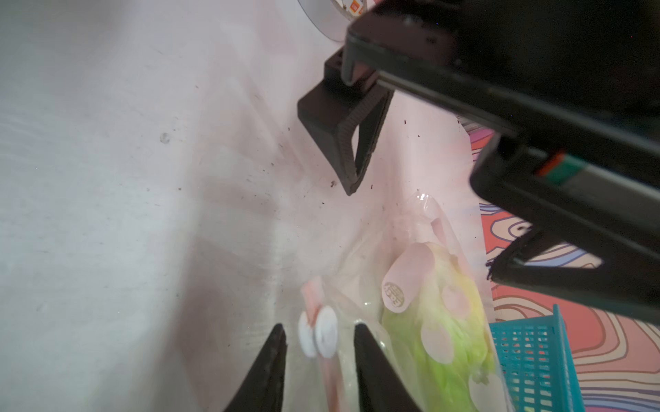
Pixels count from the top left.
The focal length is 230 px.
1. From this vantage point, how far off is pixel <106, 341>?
Approximately 8.8 centimeters.
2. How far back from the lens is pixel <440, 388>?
Approximately 15.9 centimeters.
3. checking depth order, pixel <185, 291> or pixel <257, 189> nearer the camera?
Pixel <185, 291>.
